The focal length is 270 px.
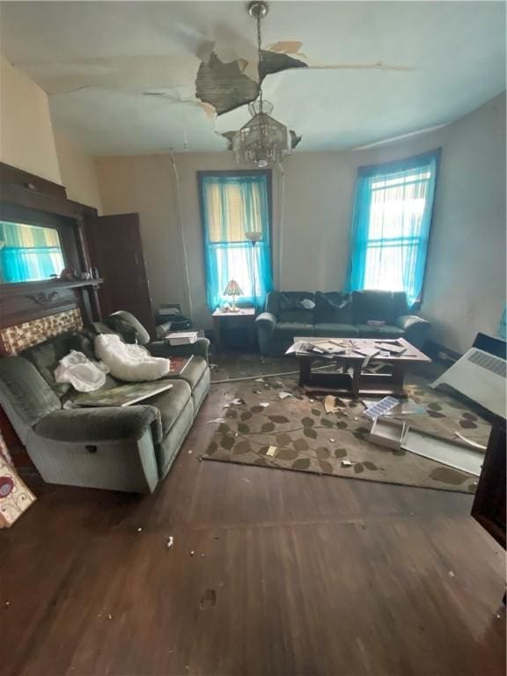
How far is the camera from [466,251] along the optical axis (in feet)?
10.2

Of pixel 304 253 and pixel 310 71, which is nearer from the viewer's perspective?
pixel 310 71

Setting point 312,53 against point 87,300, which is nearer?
point 312,53

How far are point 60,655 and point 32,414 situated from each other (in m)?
1.07

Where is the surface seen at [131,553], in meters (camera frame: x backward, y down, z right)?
(-1.34, 1.06, -0.60)

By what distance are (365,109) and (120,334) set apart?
3373 millimetres

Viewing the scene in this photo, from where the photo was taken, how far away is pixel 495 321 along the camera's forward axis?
2803 mm

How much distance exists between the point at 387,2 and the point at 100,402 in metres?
2.97

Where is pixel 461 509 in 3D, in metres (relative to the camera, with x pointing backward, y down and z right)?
(-1.53, 0.96, 1.16)

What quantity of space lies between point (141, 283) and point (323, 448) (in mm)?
3079

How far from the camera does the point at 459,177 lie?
10.3ft

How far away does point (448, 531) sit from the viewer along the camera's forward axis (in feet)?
4.63

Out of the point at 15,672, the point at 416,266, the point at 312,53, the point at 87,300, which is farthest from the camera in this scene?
the point at 416,266

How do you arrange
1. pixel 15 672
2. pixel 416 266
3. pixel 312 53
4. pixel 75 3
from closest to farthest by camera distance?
pixel 15 672 → pixel 75 3 → pixel 312 53 → pixel 416 266

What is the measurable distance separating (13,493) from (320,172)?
481cm

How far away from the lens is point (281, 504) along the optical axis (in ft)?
5.20

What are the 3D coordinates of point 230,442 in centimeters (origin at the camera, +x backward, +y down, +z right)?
(-212, 81, -18)

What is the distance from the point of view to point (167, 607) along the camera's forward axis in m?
1.13

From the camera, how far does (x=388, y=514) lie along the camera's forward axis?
4.95ft

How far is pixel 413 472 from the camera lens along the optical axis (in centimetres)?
178

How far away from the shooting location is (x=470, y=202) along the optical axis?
301 centimetres

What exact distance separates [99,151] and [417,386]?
4982 millimetres

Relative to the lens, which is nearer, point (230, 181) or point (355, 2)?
point (355, 2)
